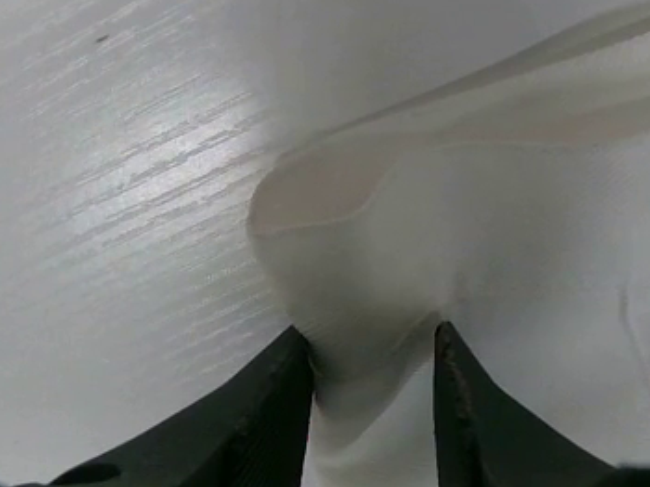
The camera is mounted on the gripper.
Input: distance camera the surface at (110, 460)
Answer in metres. Number only.
Output: 0.081
Input: Which one is more in the foreground, the surface at (17, 28) or the surface at (73, 352)?
Output: surface at (17, 28)
Input: Please report the distance between the lens and the surface at (608, 270). Answer in metres. Number only.
Output: 0.141
Input: What's the camera depth reading for the surface at (576, 354)? Answer in metres. Number only.
Output: 0.149
Input: Guess how far the surface at (173, 214) is from the lens. Answer in metres. Number only.
Output: 0.148
Input: Work out how far the surface at (446, 205) is from the camera's viewpoint. Answer in metres. Number only.
Output: 0.139
